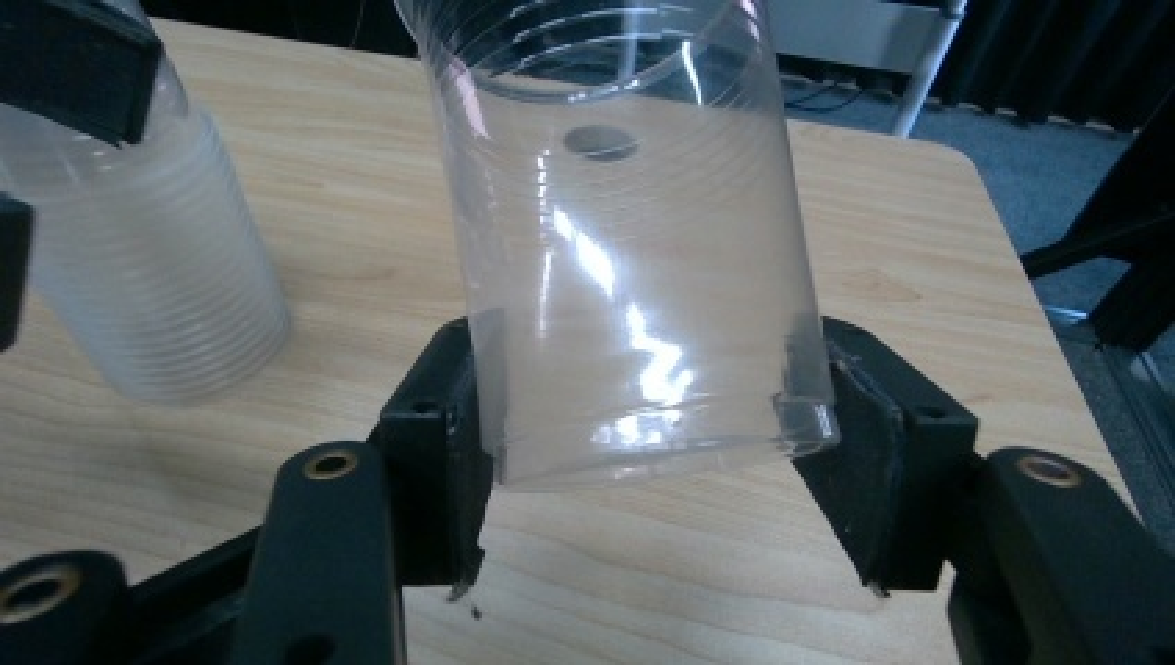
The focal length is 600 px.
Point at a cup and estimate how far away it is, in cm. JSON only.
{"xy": [649, 353], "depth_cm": 7.3}
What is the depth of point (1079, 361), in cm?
116.7
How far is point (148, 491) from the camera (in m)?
0.20
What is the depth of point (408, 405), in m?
0.07
